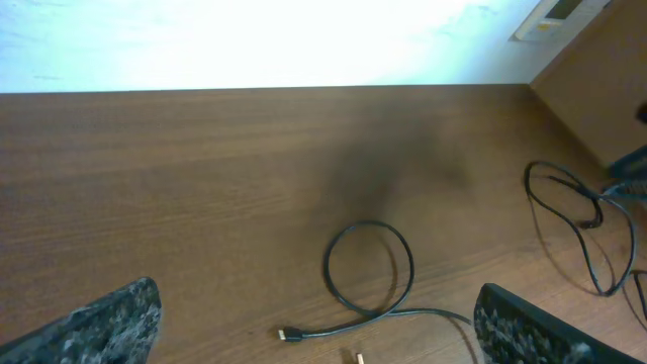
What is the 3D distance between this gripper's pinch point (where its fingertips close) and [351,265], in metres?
0.367

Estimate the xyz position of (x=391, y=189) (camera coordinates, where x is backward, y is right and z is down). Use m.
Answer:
(-0.553, 0.113, 0.012)

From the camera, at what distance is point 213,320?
1.192ft

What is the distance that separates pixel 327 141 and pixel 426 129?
0.759 ft

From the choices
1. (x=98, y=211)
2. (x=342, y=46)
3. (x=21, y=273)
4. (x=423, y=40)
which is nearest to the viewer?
(x=21, y=273)

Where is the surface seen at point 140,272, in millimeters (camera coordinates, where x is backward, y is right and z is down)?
(-368, -208, 102)

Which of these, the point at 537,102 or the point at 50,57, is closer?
the point at 50,57

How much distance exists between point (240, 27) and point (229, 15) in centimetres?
2.4

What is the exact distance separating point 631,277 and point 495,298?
0.751 meters

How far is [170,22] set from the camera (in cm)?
44.7

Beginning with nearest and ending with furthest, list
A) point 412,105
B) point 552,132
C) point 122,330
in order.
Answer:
1. point 122,330
2. point 412,105
3. point 552,132

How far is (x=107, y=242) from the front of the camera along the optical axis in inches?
14.80

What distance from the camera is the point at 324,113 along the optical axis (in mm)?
610

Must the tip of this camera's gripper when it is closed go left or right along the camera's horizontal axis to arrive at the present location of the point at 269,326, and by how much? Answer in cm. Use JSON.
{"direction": "left", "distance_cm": 6.2}

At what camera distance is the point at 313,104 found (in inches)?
24.30

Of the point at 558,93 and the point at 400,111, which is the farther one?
the point at 558,93

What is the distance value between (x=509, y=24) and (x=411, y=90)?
0.243m

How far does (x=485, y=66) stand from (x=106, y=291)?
0.871 meters

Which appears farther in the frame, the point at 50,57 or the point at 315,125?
the point at 315,125

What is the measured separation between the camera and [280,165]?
0.512m

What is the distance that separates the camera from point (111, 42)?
0.440 meters

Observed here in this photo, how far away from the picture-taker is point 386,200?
53.5 centimetres

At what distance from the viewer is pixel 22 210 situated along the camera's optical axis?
36.8 cm

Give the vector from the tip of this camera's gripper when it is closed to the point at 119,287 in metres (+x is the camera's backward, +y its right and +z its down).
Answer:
(-0.258, -0.221, 0.081)

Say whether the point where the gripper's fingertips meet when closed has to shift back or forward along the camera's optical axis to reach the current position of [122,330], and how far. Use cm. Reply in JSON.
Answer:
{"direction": "back", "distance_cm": 1.9}

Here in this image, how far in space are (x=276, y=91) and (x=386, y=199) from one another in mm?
282

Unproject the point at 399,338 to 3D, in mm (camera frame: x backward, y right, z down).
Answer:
(-413, 96, 197)
